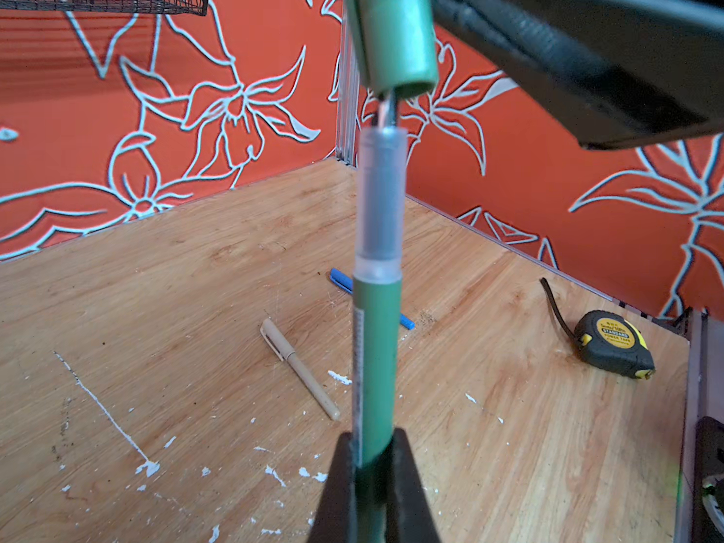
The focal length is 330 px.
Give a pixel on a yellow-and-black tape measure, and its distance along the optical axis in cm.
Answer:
(613, 346), 37.9 cm

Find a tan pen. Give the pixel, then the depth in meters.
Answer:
[298, 367], 0.355 meters

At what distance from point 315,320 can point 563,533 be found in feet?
0.970

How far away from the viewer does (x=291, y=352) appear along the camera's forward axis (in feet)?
1.187

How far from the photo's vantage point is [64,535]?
0.244 meters

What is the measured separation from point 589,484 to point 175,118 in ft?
2.275

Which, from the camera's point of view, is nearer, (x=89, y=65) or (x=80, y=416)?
(x=80, y=416)

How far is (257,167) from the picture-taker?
685 mm

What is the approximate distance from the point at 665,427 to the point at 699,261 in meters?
0.269

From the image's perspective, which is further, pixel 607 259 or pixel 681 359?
pixel 607 259

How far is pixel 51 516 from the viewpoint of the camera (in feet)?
0.824

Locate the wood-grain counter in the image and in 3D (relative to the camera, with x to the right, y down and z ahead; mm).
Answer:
[92, 309], at (-316, 40, 392)

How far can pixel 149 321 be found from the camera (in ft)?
1.268

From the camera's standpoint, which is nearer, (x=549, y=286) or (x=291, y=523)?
(x=291, y=523)

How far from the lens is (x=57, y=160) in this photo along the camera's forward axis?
0.452 meters

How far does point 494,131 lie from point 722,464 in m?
0.503

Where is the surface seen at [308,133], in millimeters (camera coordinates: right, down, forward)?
(-122, -294, 741)

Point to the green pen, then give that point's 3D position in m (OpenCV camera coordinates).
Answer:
(376, 344), at (0.004, 0.016, 0.079)

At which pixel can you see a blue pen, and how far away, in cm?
(341, 278), 45.6 cm

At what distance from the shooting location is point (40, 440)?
0.286m

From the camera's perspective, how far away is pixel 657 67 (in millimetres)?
59

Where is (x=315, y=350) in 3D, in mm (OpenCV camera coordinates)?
(-52, 83, 379)
